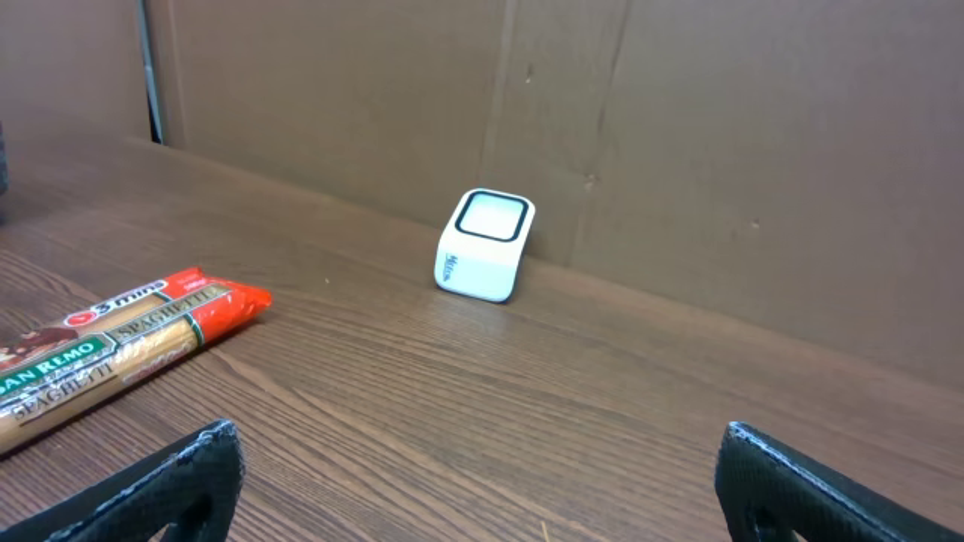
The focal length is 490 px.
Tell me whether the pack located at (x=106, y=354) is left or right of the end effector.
Going by the photo, left.
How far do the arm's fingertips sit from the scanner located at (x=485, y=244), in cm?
roughly 43.0cm
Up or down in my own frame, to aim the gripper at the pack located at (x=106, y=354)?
Go down.
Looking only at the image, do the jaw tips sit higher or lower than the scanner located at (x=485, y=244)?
In the image, the jaw tips appear lower than the scanner located at (x=485, y=244).
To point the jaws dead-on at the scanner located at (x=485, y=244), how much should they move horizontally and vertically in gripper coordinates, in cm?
Move 0.6cm right and 12.1cm down.
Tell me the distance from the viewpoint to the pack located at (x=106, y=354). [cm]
32.9cm.
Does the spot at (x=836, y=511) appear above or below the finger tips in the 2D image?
In the 2D image, the spot at (x=836, y=511) is below the finger tips.
